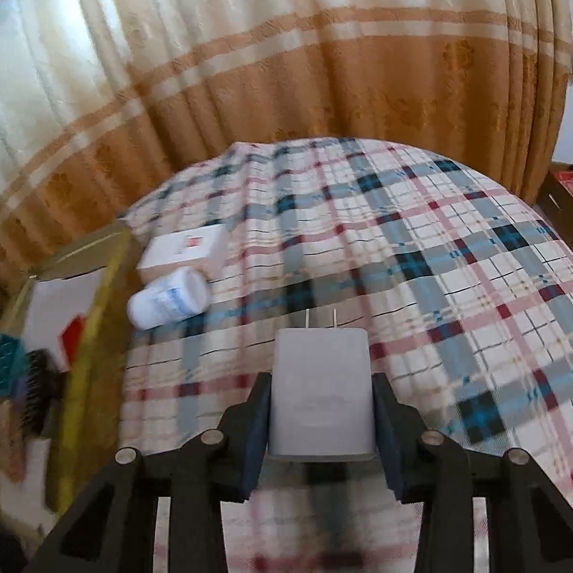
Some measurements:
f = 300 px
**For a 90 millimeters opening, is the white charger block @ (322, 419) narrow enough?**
Yes.

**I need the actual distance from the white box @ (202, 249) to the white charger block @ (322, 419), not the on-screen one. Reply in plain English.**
Measured in 3D, the distance from the white box @ (202, 249) to the white charger block @ (322, 419) is 168 millimeters.

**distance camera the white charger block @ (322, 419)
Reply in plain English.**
The estimated depth of the white charger block @ (322, 419) from the camera is 103 millimeters.

